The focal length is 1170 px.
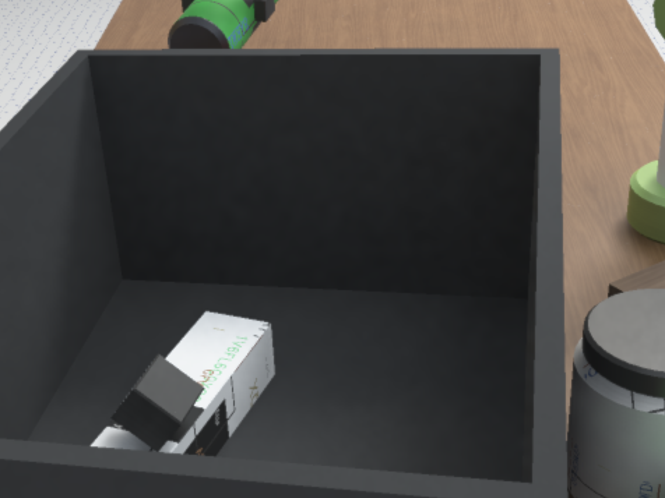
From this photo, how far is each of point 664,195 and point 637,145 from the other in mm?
163

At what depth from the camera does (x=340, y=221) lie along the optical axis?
2.520 ft

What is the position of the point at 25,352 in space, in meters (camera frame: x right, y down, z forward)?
(-0.176, 0.059, 0.655)

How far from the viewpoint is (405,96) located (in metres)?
0.719

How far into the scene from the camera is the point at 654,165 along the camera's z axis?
866 millimetres

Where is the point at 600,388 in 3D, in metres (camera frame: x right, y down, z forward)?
(0.125, 0.066, 0.559)

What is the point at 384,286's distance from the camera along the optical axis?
78.8cm

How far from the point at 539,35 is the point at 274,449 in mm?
701

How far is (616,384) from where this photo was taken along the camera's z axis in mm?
552

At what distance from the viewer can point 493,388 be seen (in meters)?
0.691

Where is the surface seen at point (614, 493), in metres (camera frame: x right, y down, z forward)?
(0.135, 0.118, 0.575)

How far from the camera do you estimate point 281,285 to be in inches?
31.48

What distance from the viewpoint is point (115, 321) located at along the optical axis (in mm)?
770

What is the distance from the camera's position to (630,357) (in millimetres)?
548
